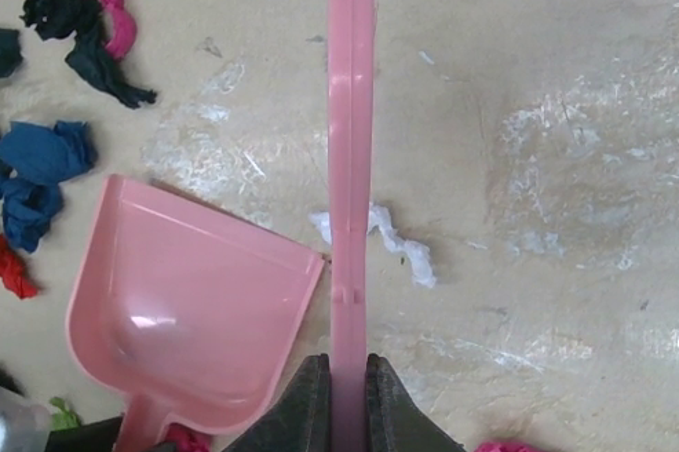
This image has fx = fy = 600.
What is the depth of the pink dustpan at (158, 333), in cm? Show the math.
Actual size ≈ 14.0 cm
Edges: (71, 300), (277, 380)
Apparent size = √((277 − 71)² + (380 − 300)²) = 221 px
Depth = focal length × actual size / apparent size = 600 × 14.0 / 221 = 38.0 cm
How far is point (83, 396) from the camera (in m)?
0.437
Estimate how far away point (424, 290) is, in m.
0.333
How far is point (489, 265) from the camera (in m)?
0.318
